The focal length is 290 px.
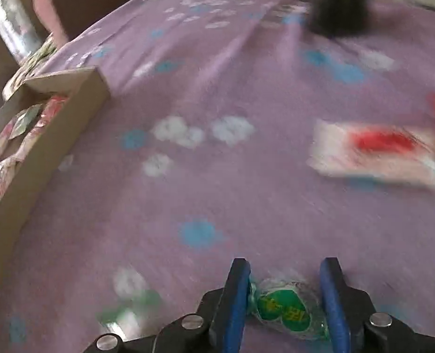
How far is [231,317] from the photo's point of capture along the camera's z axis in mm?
81

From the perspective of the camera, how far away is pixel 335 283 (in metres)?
0.09

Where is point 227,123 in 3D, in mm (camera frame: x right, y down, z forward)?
(6, -36, 196)

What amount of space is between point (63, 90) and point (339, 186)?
1.027ft

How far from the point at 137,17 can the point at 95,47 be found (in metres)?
0.09

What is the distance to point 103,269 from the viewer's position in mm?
158

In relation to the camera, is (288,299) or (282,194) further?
(282,194)

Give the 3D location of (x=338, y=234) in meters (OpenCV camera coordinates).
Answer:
(0.057, 0.028, 0.127)

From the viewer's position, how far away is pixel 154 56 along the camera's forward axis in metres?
0.30

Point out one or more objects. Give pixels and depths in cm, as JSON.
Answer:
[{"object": "white packet", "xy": [378, 155], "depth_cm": 13.6}]

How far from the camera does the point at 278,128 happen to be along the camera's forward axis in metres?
0.18

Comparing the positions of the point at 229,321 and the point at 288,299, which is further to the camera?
the point at 288,299

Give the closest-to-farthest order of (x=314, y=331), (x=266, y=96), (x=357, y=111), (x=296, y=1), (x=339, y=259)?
(x=314, y=331) < (x=339, y=259) < (x=357, y=111) < (x=266, y=96) < (x=296, y=1)

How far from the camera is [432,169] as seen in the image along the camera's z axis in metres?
0.12

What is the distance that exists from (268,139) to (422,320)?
133 mm

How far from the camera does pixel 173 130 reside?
209 millimetres

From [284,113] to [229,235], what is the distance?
8.9cm

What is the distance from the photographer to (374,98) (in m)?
0.17
